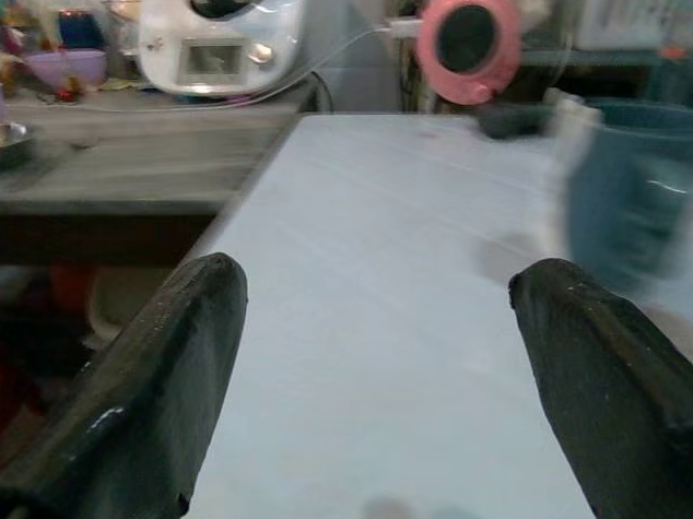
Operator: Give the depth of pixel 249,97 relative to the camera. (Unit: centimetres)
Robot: It's roughly 76.7 centimetres from the lens.
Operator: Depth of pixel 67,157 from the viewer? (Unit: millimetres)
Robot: Estimated at 531 millimetres.
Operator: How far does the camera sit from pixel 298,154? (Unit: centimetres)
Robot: About 51.4 centimetres from the camera.
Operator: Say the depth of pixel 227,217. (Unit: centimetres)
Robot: Pixel 227,217 sits about 36.2 centimetres away.
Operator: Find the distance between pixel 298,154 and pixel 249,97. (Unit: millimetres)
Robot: About 321 millimetres apart.
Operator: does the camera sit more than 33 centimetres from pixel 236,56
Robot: yes
